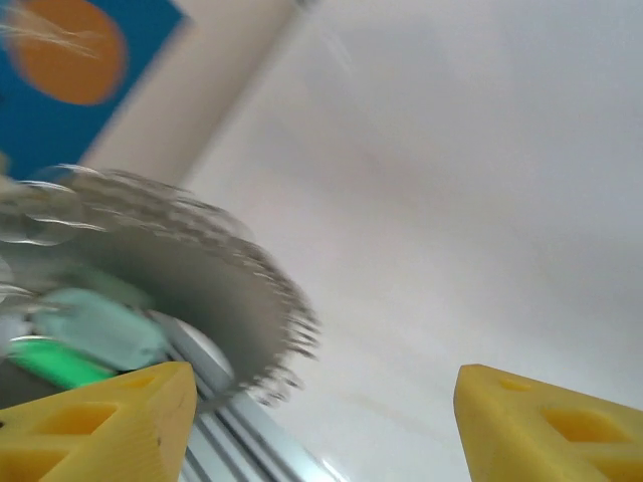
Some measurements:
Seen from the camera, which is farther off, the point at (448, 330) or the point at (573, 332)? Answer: the point at (448, 330)
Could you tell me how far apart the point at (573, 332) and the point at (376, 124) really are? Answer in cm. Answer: about 32.2 centimetres
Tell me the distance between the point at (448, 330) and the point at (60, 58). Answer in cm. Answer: about 69.0 centimetres
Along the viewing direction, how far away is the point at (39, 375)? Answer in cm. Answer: about 16.6 centimetres
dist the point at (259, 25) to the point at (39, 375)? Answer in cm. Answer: about 84.1 centimetres
